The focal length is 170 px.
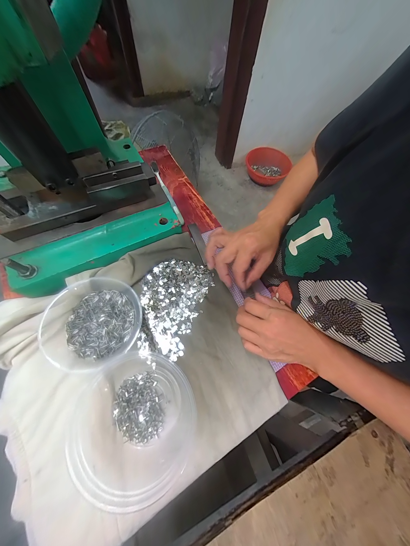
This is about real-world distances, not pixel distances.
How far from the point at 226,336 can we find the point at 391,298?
0.195 metres

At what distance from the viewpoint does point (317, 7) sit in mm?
865

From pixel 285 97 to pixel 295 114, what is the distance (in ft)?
0.776

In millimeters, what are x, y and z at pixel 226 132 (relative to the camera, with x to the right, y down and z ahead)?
(157, -1016, 1249)

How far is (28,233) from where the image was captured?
0.821 ft

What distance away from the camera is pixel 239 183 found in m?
1.484

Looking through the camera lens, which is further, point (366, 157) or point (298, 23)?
point (298, 23)

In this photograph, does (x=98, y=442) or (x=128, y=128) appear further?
(x=128, y=128)

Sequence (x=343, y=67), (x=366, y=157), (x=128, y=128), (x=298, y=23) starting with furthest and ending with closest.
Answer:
1. (x=128, y=128)
2. (x=343, y=67)
3. (x=298, y=23)
4. (x=366, y=157)

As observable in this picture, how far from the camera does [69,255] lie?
0.260 m

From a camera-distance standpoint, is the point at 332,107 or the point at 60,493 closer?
the point at 60,493

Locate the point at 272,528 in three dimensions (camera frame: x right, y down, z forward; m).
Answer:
(0.070, 0.266, 0.180)

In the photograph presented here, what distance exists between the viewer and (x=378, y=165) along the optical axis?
159 mm

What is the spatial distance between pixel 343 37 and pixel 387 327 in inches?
72.93

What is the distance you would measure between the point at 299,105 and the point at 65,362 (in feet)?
6.573

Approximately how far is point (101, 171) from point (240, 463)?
490mm

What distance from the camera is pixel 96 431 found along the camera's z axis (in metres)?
0.222

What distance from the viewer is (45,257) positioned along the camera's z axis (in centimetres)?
25.4

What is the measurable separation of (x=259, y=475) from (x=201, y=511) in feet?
0.292

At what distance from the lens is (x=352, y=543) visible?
0.591 ft

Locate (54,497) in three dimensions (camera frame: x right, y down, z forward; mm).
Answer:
(-175, 261, 201)

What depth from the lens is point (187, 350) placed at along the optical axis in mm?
262

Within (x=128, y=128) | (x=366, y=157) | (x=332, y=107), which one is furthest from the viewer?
(x=128, y=128)
